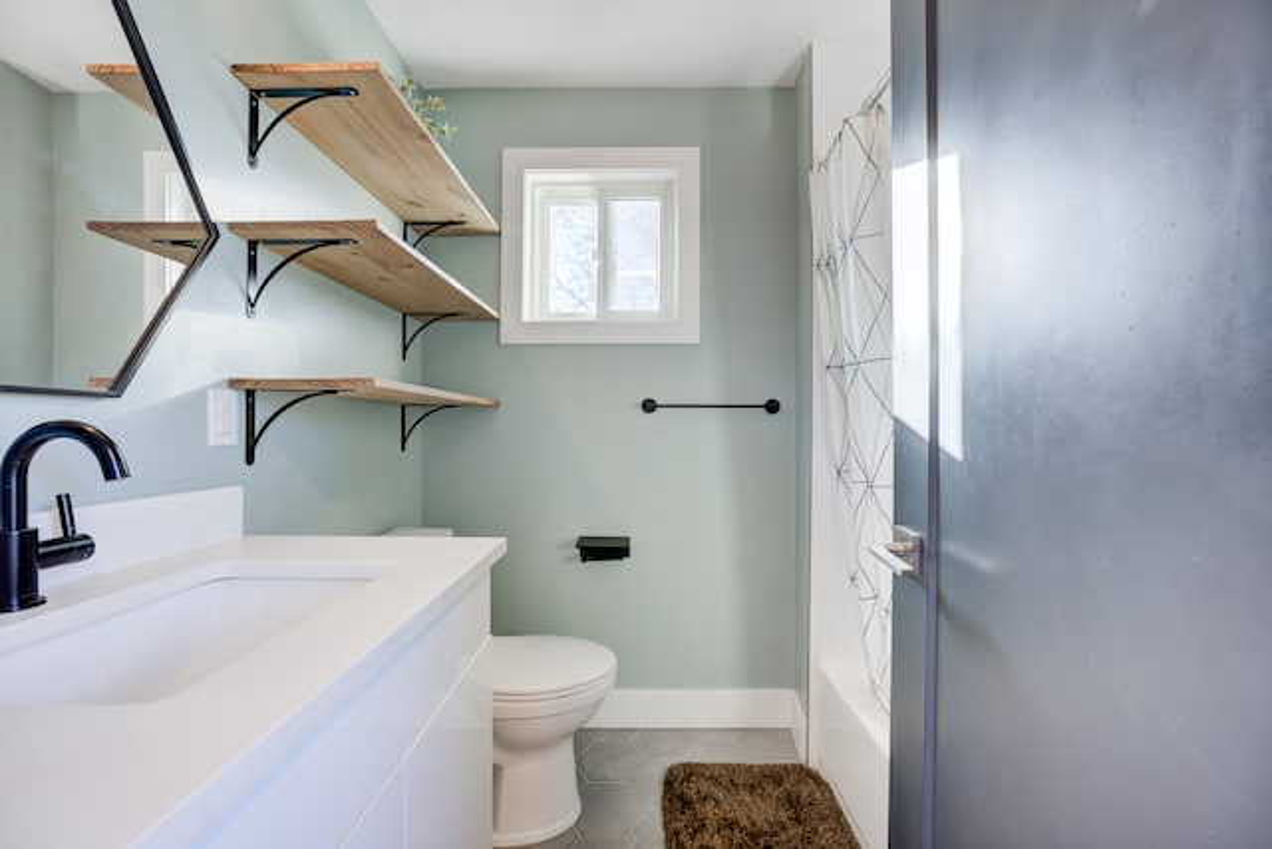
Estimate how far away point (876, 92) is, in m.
1.518
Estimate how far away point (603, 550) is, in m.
2.119
